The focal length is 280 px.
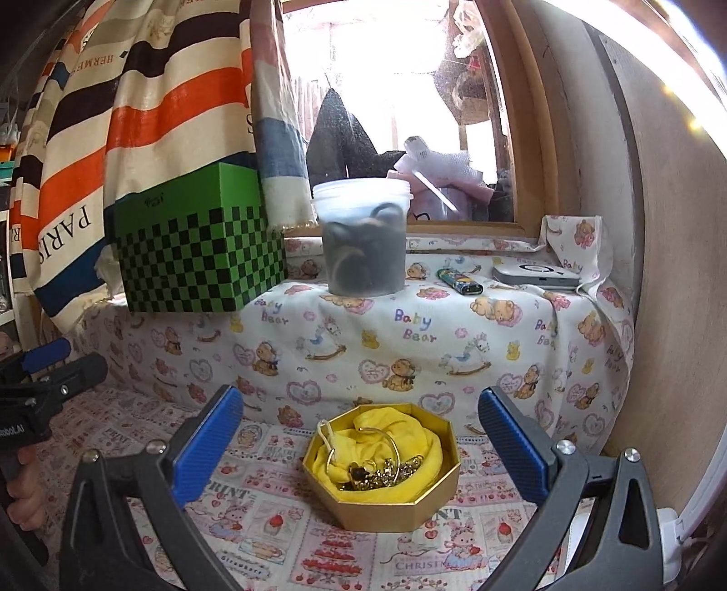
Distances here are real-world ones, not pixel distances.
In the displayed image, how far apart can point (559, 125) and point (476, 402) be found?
0.379 metres

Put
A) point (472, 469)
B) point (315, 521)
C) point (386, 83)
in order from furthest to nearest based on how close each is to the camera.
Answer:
point (386, 83)
point (472, 469)
point (315, 521)

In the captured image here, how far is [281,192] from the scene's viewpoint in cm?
25.6

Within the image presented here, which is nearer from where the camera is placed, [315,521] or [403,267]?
[315,521]

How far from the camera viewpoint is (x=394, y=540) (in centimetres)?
14.5

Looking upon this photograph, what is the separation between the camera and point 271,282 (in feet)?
0.994

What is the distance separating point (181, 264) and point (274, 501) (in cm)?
22.8

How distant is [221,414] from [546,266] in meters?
0.342

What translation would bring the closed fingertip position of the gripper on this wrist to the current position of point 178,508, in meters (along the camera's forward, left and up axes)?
(-0.088, 0.043, -0.010)

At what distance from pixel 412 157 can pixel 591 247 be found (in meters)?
0.293

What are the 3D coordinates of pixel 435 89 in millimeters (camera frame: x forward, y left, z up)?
(524, -185, 543)

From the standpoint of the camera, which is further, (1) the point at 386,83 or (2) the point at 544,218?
(1) the point at 386,83

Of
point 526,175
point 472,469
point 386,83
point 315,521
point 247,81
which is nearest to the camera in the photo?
point 315,521

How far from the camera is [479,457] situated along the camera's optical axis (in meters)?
0.224

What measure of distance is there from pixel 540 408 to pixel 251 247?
0.341m

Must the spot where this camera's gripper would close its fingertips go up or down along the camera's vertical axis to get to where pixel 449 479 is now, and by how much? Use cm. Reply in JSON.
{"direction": "down", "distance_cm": 8.5}

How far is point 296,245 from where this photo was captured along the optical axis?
344 millimetres

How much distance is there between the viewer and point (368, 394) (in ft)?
0.853

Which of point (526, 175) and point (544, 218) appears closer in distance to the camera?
point (544, 218)

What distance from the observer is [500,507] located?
0.160 m

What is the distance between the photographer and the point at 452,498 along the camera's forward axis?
0.576 ft

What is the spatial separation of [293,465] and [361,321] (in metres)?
0.152

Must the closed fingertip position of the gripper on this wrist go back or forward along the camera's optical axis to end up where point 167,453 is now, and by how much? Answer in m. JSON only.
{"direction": "back", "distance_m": 0.072}

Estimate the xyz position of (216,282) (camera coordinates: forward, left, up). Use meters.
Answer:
(0.223, 0.129, 0.022)

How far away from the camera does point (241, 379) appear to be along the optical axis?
0.910ft

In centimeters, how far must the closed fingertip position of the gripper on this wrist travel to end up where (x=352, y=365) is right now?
12.8

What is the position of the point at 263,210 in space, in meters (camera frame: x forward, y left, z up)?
(0.275, 0.106, 0.103)
